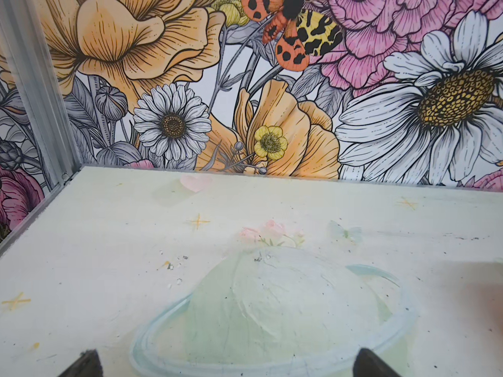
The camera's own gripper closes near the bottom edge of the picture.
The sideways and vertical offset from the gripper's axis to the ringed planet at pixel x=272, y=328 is 4.0 cm to the right and 9.7 cm down.
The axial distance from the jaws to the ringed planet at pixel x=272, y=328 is 10.5 cm.
